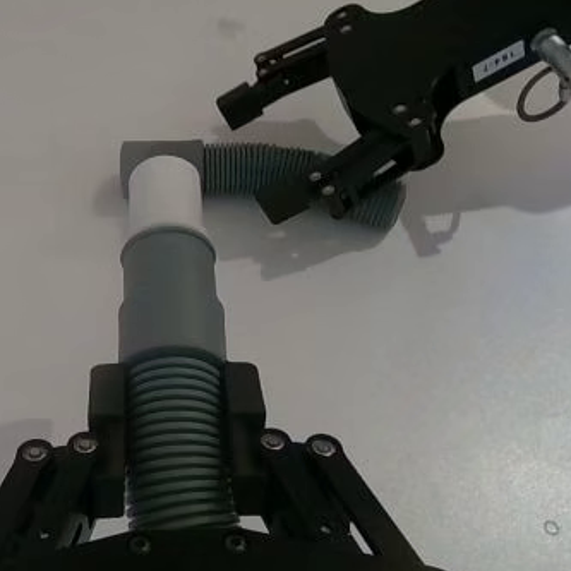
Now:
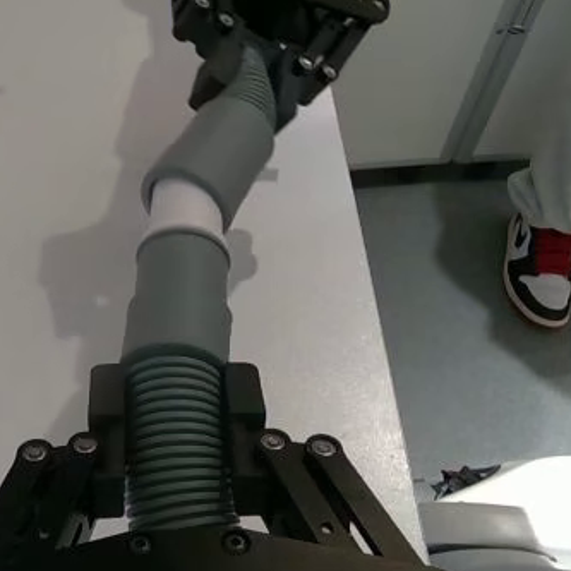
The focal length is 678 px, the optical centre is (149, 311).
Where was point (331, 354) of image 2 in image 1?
[553, 332]
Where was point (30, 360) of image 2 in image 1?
[249, 278]
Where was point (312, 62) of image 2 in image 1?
moved
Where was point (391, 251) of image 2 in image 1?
hidden
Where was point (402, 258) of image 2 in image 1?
out of view
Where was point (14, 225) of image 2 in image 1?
hidden
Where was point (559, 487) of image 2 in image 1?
out of view
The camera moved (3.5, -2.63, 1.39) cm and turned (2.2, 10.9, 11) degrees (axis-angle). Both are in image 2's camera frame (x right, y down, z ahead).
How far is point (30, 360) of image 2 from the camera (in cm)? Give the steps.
In image 1: (249, 278)
Lens distortion: small
Corrected for the turn = (249, 278) rotated by (-2.2, -10.9, -11) degrees = (114, 298)
Disparity in x = 114 - 30 = 84 px
Pixels from centre = 114 - 149 = -35 px
Depth = (focal length * move right - pixels from centre * move ahead) / disparity = (678 * 3.5 - (-35) * 1.39) / 84 = (2373 - (-48.65)) / 84 = 2421.65 / 84 = 28.8 cm
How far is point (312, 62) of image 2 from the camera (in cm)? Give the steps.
In image 1: it moved, so can't triangulate
Depth: about 23.6 cm
